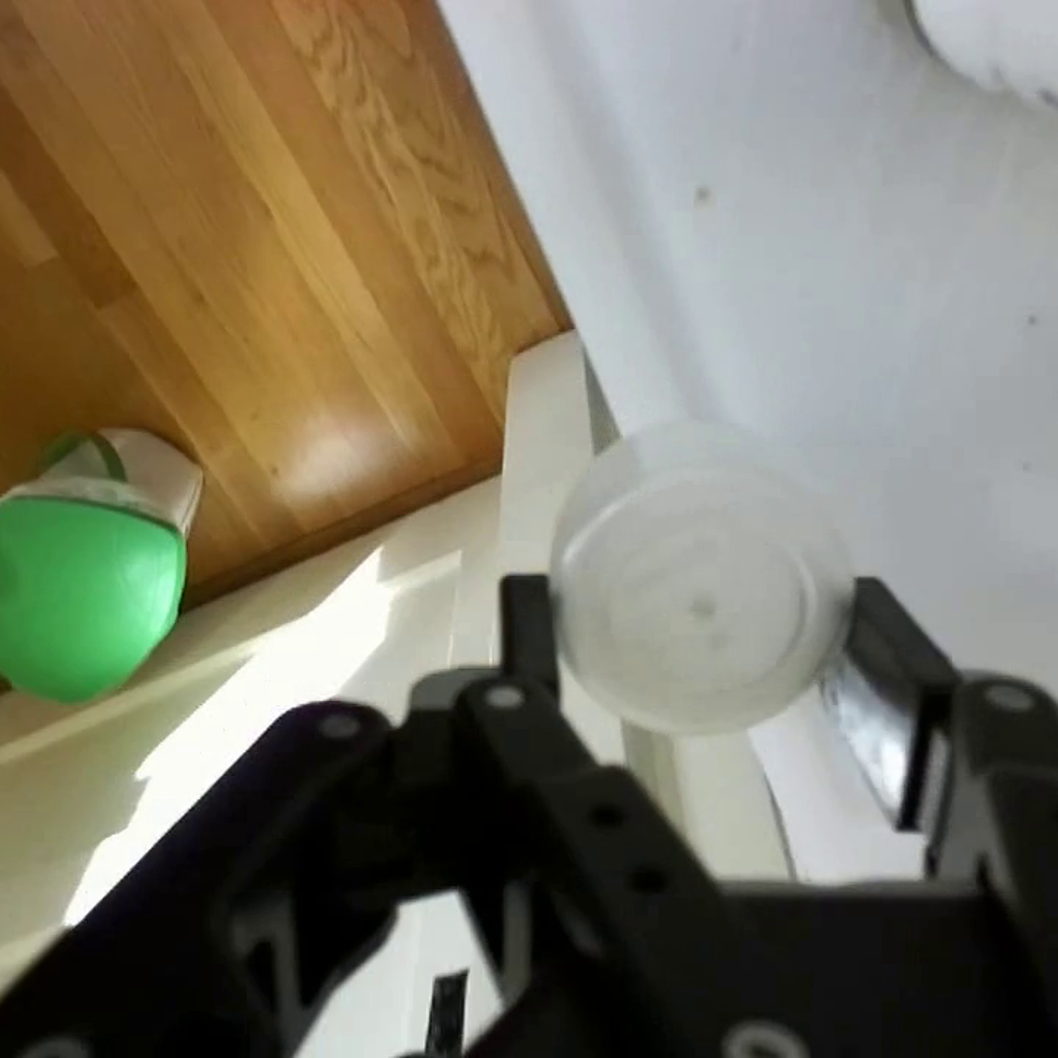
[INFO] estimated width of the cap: 4.3 centimeters.
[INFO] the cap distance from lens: 15.6 centimeters.
